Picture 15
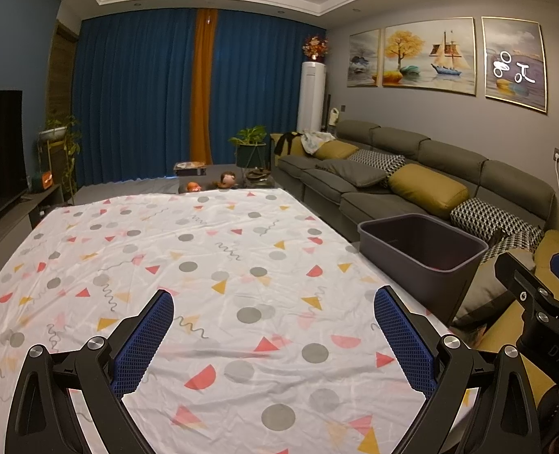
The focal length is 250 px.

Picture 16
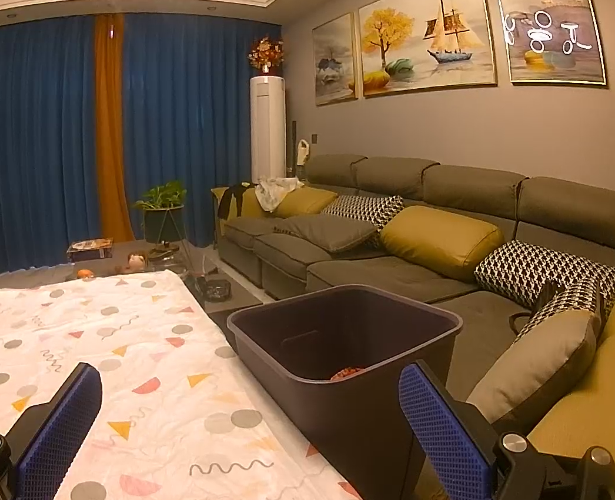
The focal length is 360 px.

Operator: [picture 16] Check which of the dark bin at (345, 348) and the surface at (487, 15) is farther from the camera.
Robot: The surface at (487, 15).
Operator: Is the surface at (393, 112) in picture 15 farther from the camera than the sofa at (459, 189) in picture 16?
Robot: Yes.
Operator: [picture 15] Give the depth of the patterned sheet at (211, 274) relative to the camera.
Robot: 377 mm.
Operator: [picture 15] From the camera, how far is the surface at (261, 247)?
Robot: 465 mm.
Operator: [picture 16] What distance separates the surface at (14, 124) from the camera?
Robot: 2273 mm.
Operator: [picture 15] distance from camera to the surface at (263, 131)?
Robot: 1559 mm.
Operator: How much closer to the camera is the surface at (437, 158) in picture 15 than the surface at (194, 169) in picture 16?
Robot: 1634 mm.
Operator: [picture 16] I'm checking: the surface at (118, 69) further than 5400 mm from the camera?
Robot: No.
